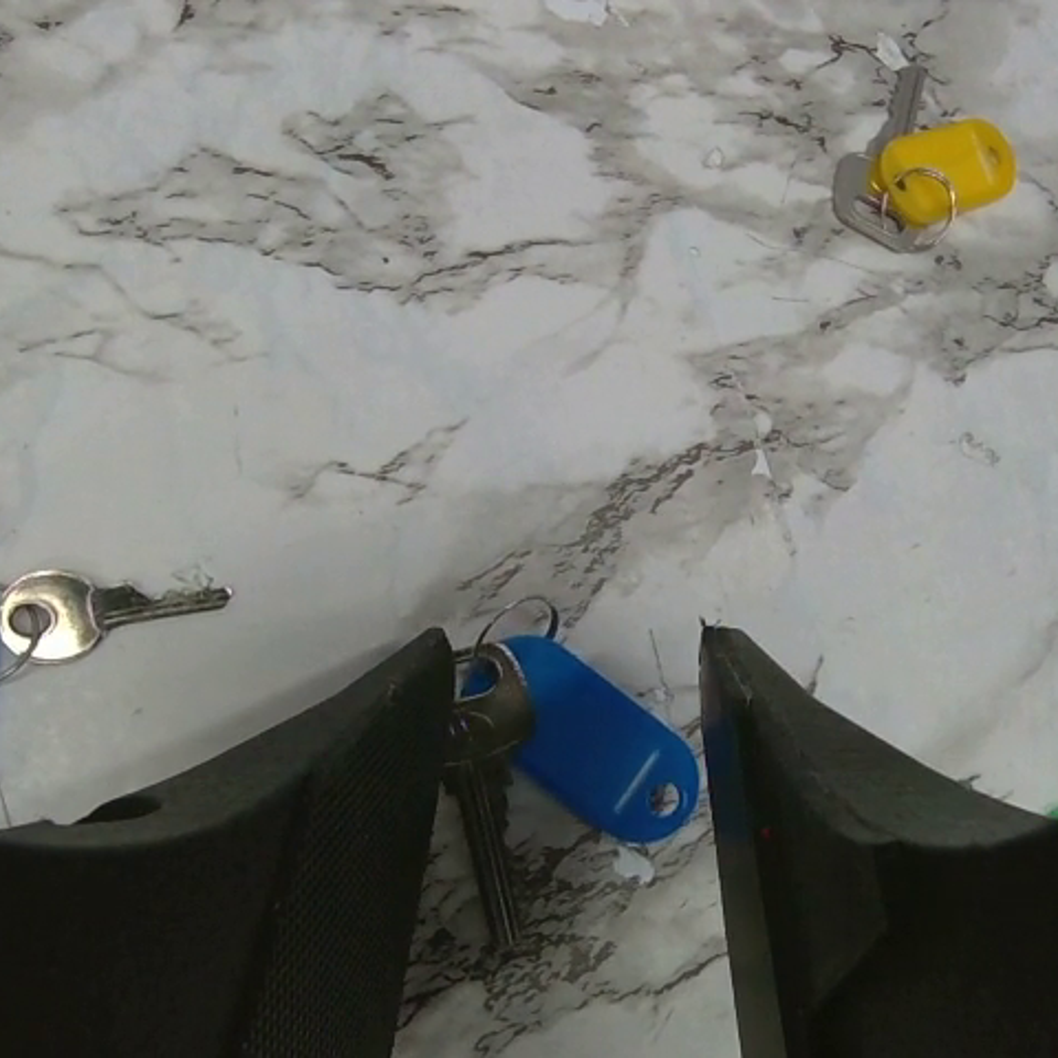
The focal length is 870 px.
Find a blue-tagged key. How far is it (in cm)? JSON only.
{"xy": [602, 754], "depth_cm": 15.9}
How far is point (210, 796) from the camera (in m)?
0.076
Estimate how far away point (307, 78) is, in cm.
16.3
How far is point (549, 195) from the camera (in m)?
0.178
